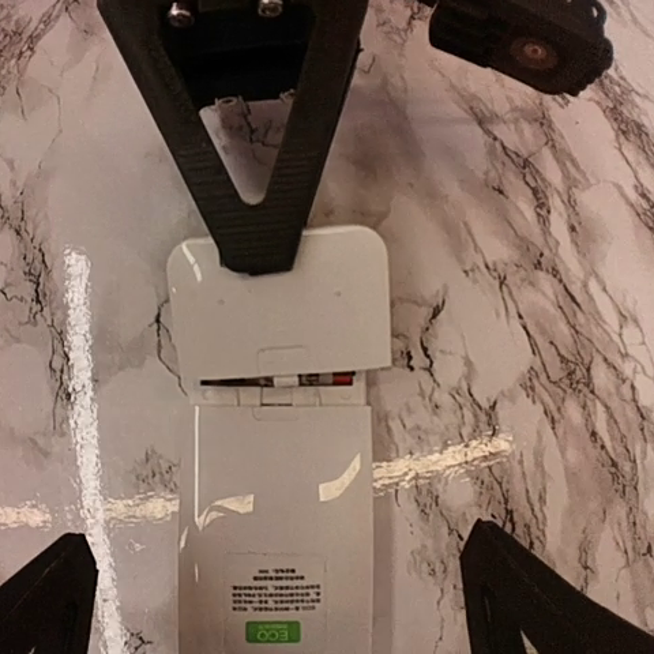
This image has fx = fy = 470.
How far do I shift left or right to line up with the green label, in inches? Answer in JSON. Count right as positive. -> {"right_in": -0.2}
